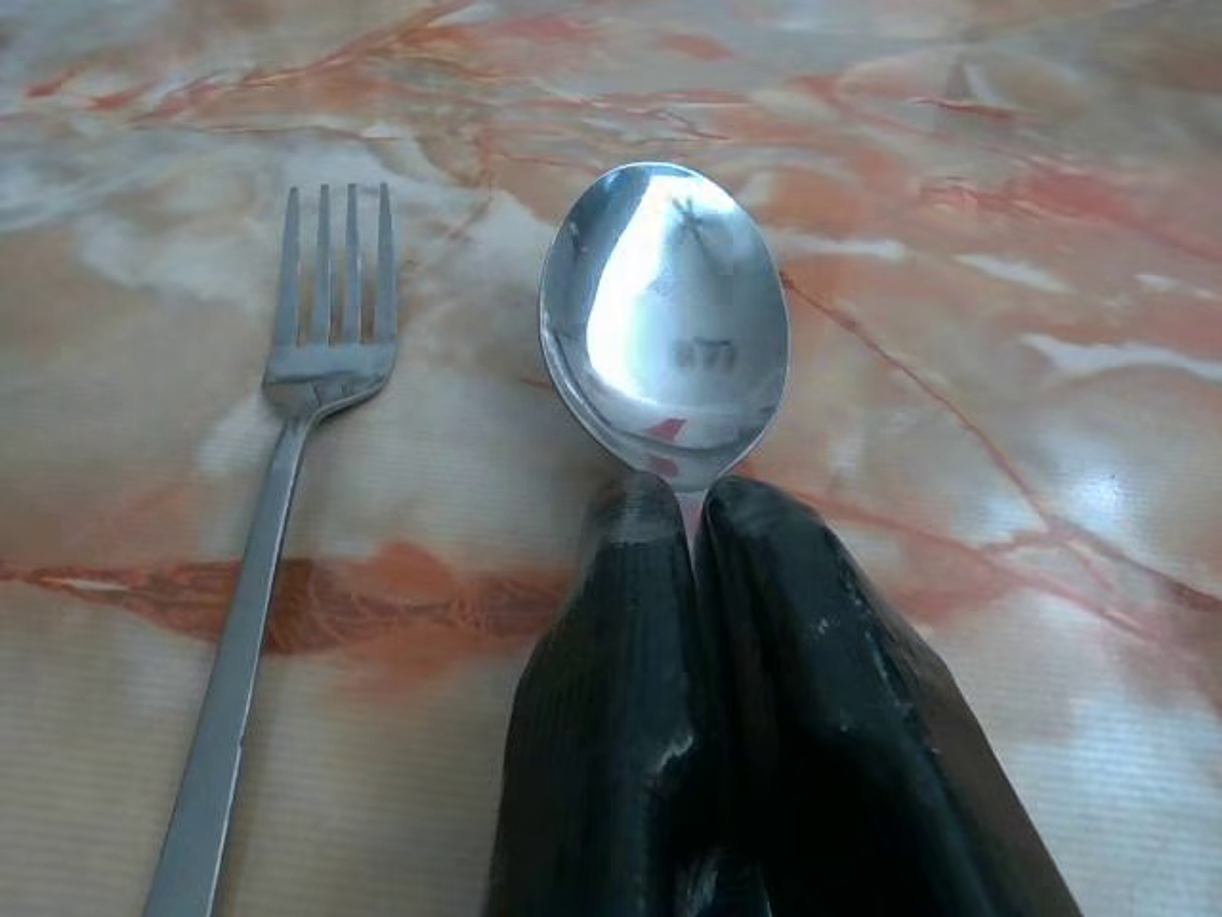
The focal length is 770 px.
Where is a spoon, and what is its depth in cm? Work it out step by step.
Location: (667, 316)
Edges: (565, 219), (769, 423)
Size in the image = sqrt((769 - 565)^2 + (423 - 219)^2) = 288 px
True size: about 4.8 cm
Depth = focal length * true size / size in the image = 770 * 4.8 / 288 = 12.8 cm
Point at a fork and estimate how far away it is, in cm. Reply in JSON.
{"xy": [329, 352], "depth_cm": 14.3}
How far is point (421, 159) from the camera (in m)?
0.195
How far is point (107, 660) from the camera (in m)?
0.102
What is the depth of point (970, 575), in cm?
11.4
